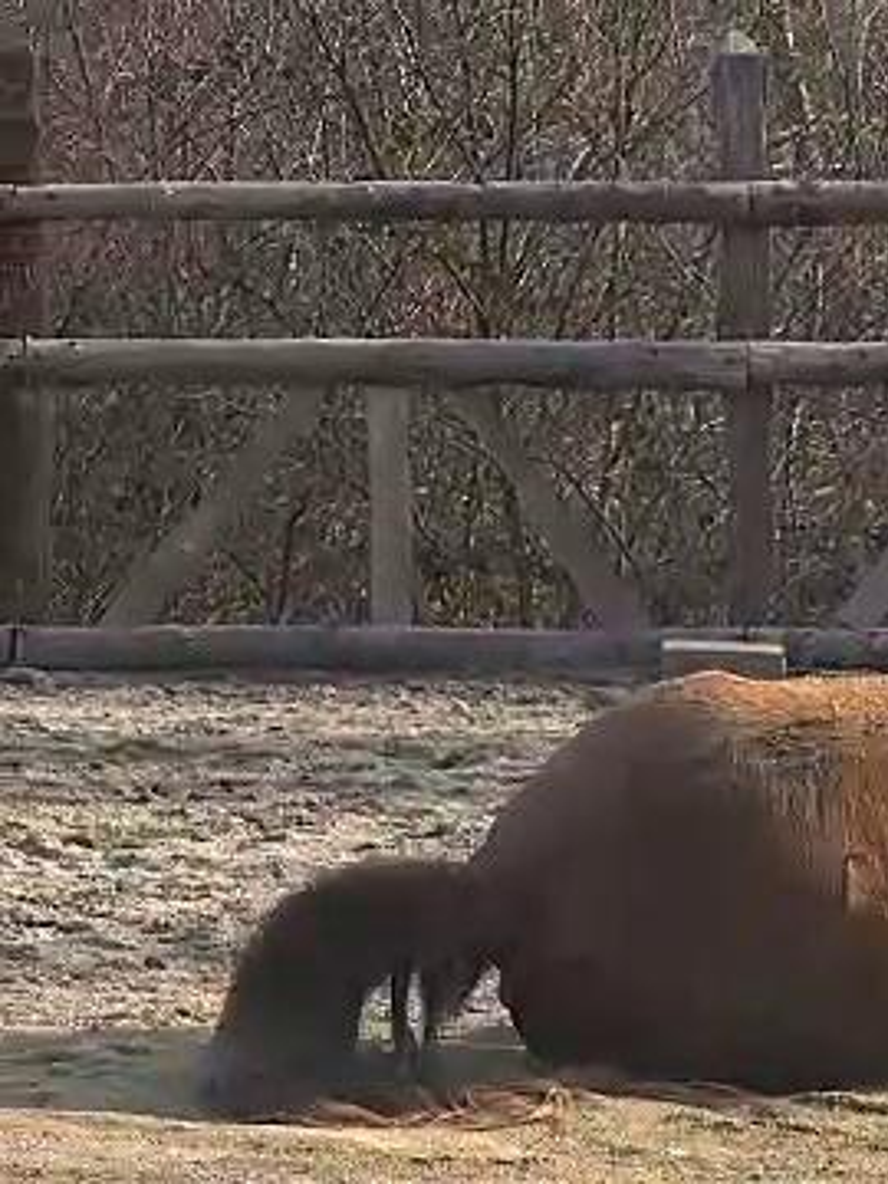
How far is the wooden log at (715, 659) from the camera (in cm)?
2020.3
